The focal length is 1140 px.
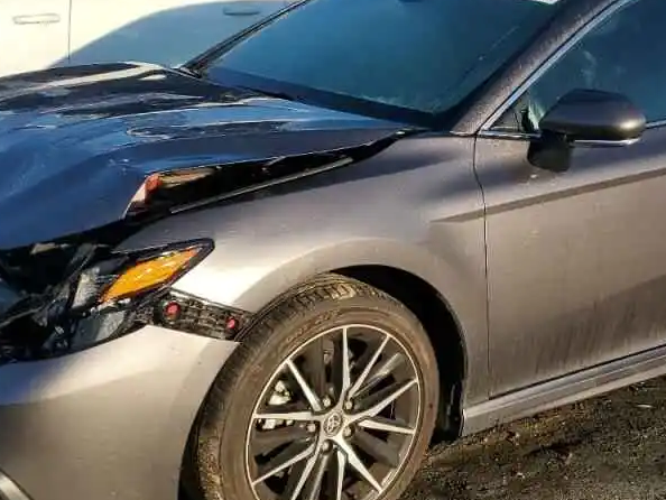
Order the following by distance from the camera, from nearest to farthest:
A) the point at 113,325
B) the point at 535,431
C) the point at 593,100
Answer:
the point at 113,325, the point at 593,100, the point at 535,431

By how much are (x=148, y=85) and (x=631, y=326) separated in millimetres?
1811

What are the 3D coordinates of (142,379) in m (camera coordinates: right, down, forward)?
(-0.44, 0.30, 2.71)

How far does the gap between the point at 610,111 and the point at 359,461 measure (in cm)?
124

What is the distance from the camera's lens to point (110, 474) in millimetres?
2733

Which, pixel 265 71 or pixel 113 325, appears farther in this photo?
pixel 265 71

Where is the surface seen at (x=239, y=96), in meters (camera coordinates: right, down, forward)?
(-0.30, -0.50, 3.73)

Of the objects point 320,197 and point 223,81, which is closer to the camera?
point 320,197

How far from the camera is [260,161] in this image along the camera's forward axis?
121 inches

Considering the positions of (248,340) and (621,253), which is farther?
(621,253)

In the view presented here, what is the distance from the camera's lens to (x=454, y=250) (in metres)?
3.22

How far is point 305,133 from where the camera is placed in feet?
10.6

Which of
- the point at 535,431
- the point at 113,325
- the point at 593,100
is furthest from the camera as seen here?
the point at 535,431

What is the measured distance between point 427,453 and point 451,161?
1.01 metres

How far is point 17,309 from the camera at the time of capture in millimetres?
2770

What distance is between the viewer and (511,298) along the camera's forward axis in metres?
3.35

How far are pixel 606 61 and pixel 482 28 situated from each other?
1.39 feet

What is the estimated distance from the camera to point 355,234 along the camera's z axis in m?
3.02

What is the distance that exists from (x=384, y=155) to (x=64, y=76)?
1471mm

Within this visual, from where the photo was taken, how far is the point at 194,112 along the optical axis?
11.4 ft

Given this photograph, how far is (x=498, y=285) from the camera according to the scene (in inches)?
131

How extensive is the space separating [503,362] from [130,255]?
121 cm

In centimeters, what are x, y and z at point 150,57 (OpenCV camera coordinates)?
(-103, -109, 657)
